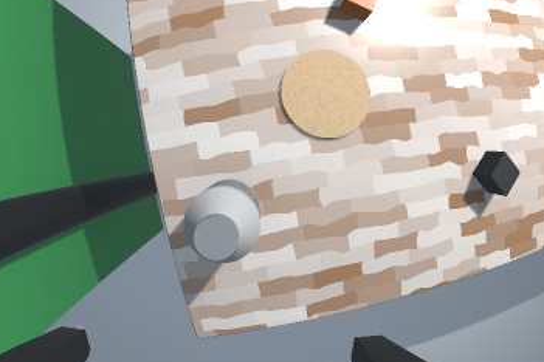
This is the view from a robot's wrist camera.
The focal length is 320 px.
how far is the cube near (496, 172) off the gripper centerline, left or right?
right: 11.5 in
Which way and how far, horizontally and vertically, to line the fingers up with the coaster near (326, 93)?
right: 3.5 in; up: 4.1 in
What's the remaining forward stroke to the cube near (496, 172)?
9.2 in
